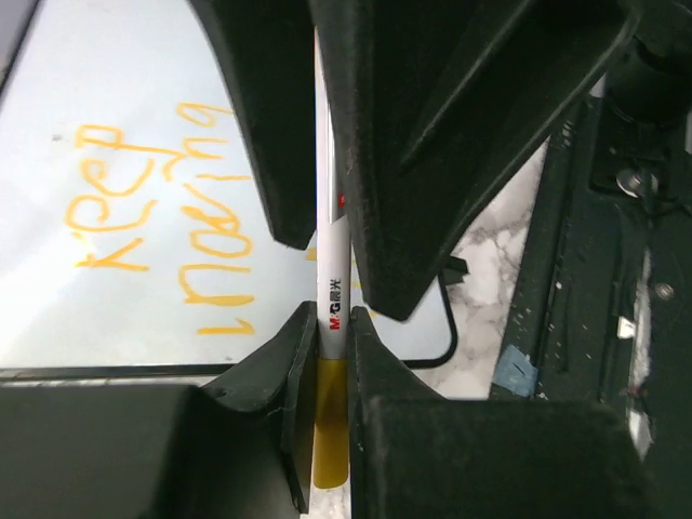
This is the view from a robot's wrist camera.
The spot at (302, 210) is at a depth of 12.8 cm.
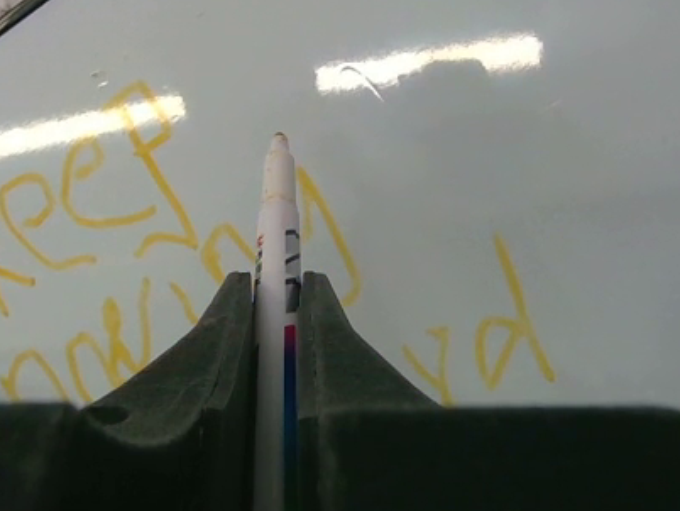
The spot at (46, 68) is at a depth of 24.9 cm.
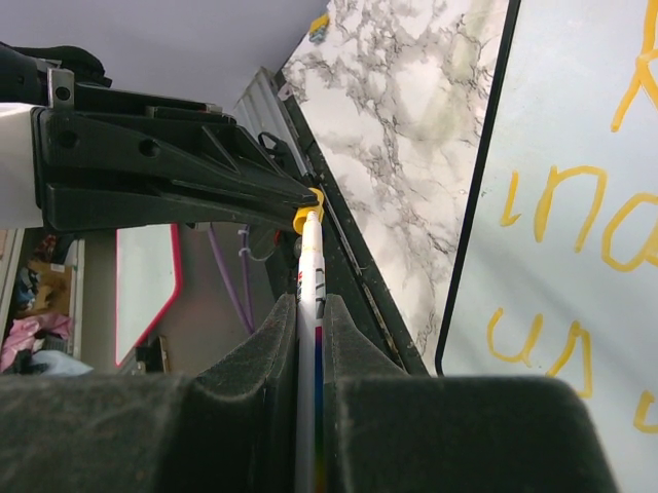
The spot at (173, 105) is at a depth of 22.6 cm.
